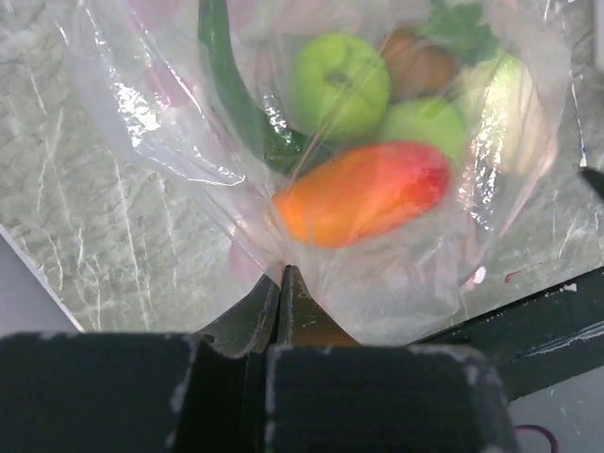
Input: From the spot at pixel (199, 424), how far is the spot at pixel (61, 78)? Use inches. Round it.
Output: 13
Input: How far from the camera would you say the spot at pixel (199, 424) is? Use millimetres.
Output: 41
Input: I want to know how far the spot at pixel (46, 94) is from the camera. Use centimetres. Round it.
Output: 29
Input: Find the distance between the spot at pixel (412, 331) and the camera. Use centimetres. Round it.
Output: 39
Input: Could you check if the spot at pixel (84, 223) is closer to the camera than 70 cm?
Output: yep
